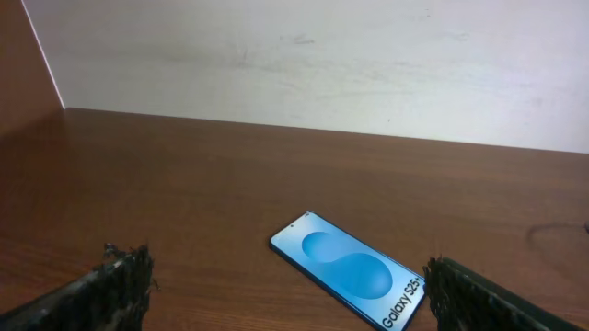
**Question:** Please estimate how far the spot at pixel (487, 24) lies from the spot at pixel (107, 194). Report lengths in cm. Tell me briefly.
**Answer:** Estimated: 65.2 cm.

**Question:** Please estimate how far the spot at pixel (445, 147) lies from the spot at pixel (393, 86). Report lengths in cm. Tell me briefly.
**Answer:** Estimated: 16.2 cm.

**Question:** Please estimate how far the spot at pixel (227, 45) lies from the spot at pixel (188, 157). Report lengths in cm. Tell me briefly.
**Answer:** Estimated: 23.0 cm.

**Question:** How big is the depth gap between the spot at pixel (393, 86) and the spot at pixel (107, 194)? Report lengths in cm. Tell me briefly.
**Answer:** Estimated 16.7 cm.

